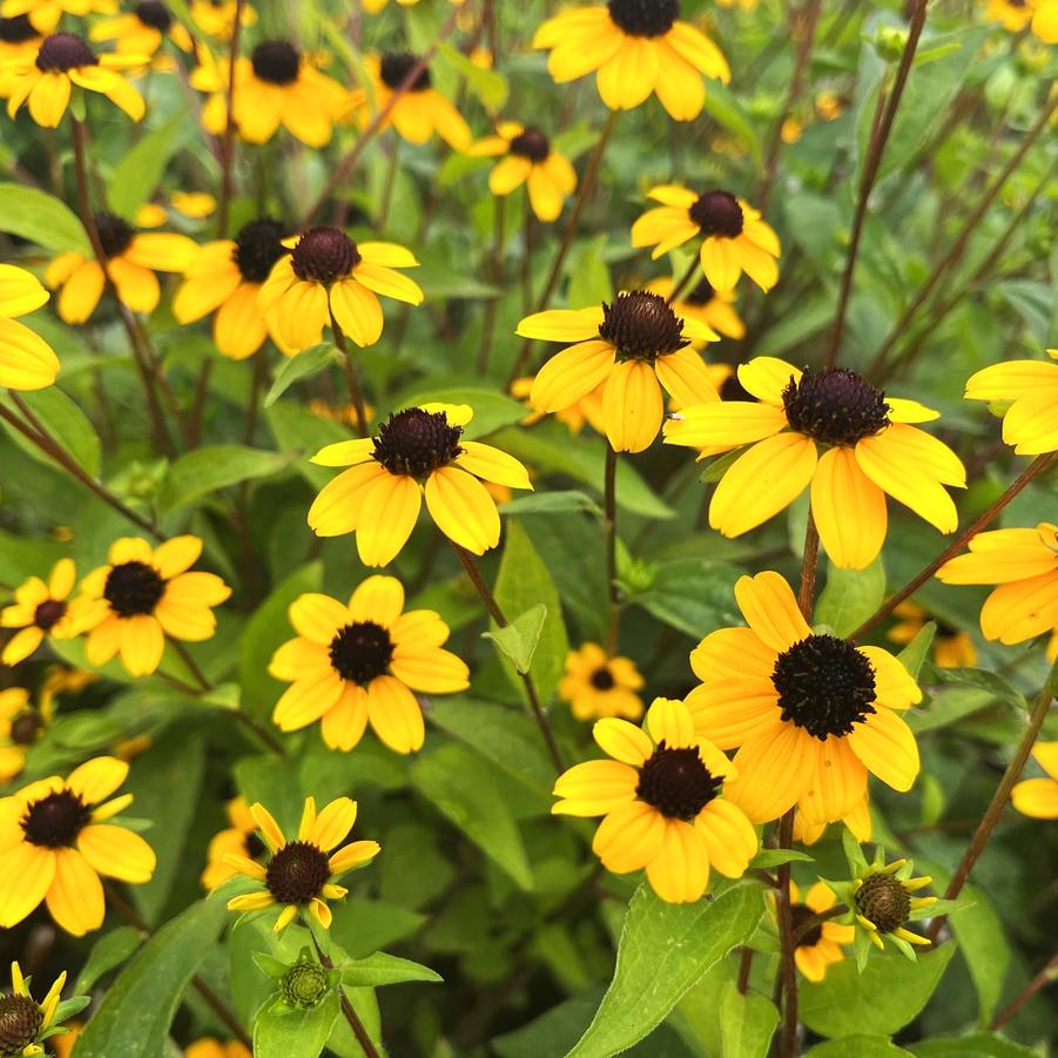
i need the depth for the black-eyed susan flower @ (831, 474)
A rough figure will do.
21 cm
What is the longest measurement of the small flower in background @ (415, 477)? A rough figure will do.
4 cm
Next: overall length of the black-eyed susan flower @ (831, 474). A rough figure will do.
5 cm
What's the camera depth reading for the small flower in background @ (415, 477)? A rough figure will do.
23 cm
